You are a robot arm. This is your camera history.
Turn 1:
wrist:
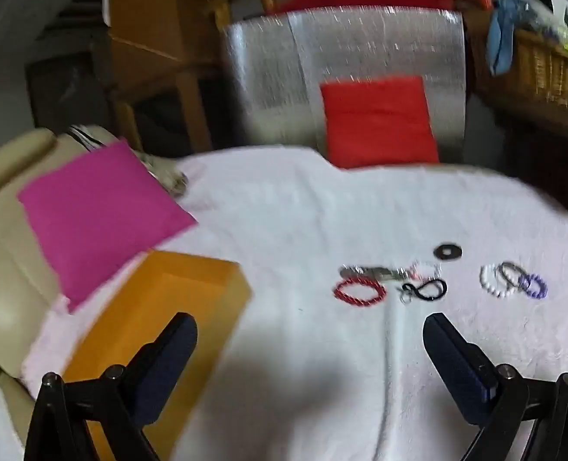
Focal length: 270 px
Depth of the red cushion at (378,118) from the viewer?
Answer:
Estimated at 85.4 centimeters.
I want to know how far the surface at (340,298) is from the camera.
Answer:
Estimated at 35.8 centimeters.
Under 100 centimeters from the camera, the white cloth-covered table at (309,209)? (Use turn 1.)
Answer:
Yes.
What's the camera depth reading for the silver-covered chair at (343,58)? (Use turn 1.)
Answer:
Roughly 88.2 centimeters.
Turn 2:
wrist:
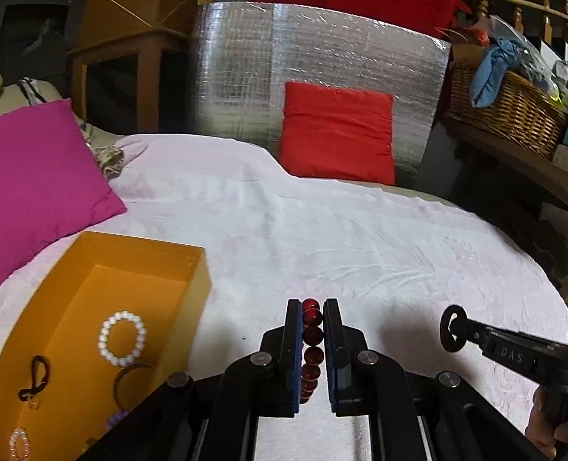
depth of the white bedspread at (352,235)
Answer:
46.9 centimeters.
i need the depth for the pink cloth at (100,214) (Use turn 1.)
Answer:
It's roughly 51.7 centimeters from the lens.
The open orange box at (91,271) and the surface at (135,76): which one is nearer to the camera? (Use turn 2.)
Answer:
The open orange box at (91,271) is the nearer one.
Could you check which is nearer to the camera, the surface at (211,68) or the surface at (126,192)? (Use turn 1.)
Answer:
Looks like the surface at (126,192).
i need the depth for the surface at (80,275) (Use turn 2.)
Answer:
The camera is 29.5 centimeters from the surface at (80,275).
